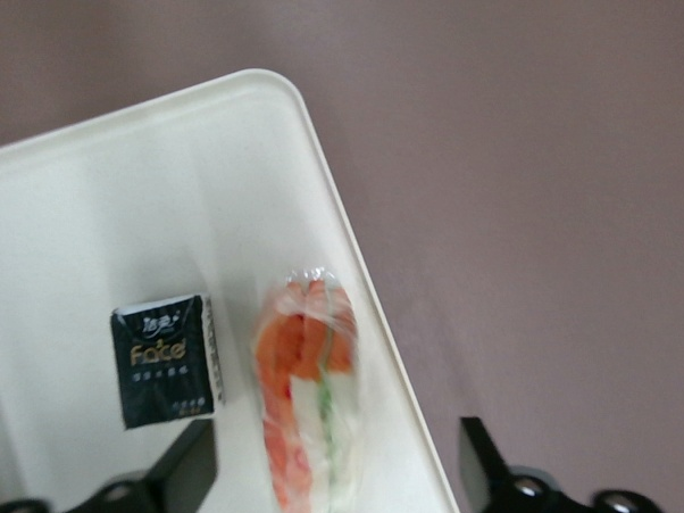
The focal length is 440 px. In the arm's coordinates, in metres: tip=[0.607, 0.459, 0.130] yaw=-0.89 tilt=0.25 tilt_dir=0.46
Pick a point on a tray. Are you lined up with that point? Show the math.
Tray: at (113, 204)
Where the gripper would land: (343, 398)
Offset right in the image ≈ -0.158 m
Offset up in the image ≈ 0.120 m
Image right, in the arm's axes = (cos(yaw), sin(yaw)) = (cos(-0.89), sin(-0.89)) = (0.629, -0.777)
Image up, in the arm's axes = (-sin(yaw), cos(yaw)) = (0.777, 0.629)
Move = offset right × image right + offset up × image up = -0.158 × (0.629, -0.777) + 0.120 × (0.777, 0.629) = (-0.006, 0.198) m
Target = tip + move = (0.607, 0.459) + (-0.006, 0.198) = (0.601, 0.657) m
Distance to move = √((-0.006)² + 0.198²) = 0.198 m
Lined up (within 0.02 m)? 0.198 ≥ 0.02, so no
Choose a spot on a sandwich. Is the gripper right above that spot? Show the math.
Sandwich: at (306, 397)
Where the gripper would land: (343, 398)
Offset right in the image ≈ -0.017 m
Offset up in the image ≈ 0.002 m
Image right, in the arm's axes = (cos(yaw), sin(yaw)) = (cos(-0.89), sin(-0.89)) = (0.629, -0.777)
Image up, in the arm's axes = (-sin(yaw), cos(yaw)) = (0.777, 0.629)
Move = offset right × image right + offset up × image up = -0.017 × (0.629, -0.777) + 0.002 × (0.777, 0.629) = (-0.009, 0.014) m
Target = tip + move = (0.607, 0.459) + (-0.009, 0.014) = (0.598, 0.473) m
Distance to move = √((-0.009)² + 0.014²) = 0.017 m
Lined up (within 0.02 m)? 0.017 < 0.02, so yes
